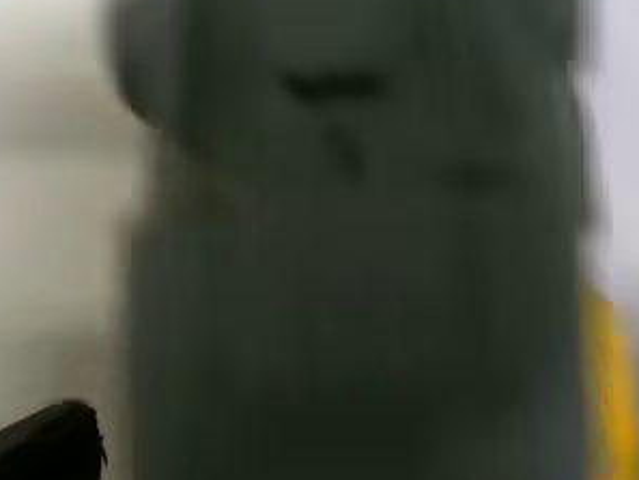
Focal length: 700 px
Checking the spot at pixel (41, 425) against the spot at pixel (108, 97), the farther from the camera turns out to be the spot at pixel (108, 97).
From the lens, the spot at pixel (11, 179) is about 14cm away.
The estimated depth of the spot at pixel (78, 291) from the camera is 13cm.
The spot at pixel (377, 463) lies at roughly 6cm from the camera.
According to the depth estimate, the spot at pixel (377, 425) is 6cm from the camera.
